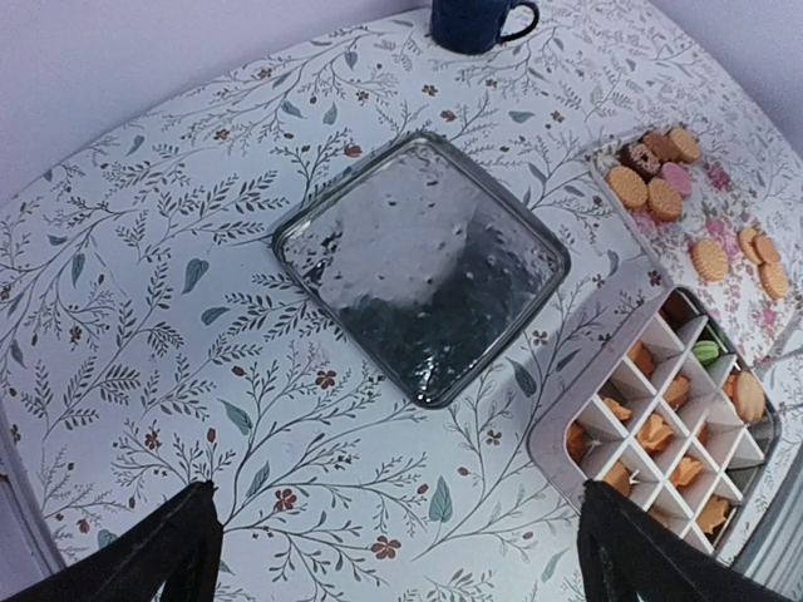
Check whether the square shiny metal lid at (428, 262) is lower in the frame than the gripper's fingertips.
no

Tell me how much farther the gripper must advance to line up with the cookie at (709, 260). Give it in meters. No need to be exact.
0.28 m

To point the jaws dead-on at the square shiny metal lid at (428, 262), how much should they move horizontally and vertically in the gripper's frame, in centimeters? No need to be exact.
right: 2 cm, then down: 3 cm

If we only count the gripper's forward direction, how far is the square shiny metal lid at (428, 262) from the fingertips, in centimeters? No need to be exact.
25 cm

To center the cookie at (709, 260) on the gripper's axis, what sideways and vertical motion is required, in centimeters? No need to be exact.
right: 32 cm, then down: 3 cm

